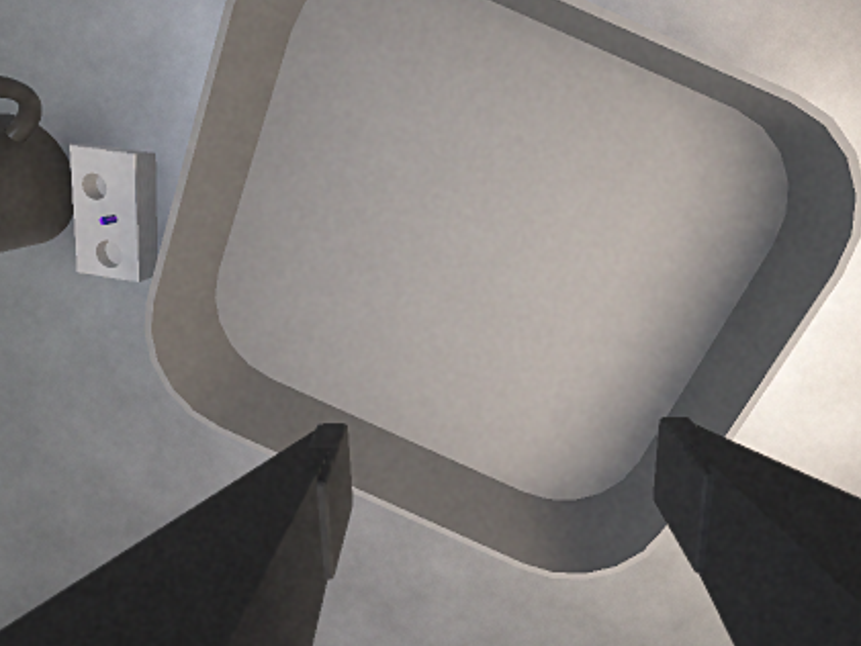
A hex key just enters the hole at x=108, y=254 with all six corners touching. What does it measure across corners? 0.6 inches
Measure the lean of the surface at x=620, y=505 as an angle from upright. 0 degrees
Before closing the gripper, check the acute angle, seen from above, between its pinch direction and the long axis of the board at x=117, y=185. 82 degrees
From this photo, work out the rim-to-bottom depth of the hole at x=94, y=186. 0.4 inches
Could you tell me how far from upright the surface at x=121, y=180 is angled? 90 degrees
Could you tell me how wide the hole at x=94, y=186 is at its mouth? 0.6 inches
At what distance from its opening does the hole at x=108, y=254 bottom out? 0.3 inches
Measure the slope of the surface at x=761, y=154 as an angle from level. 0 degrees
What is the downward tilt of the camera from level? 69 degrees
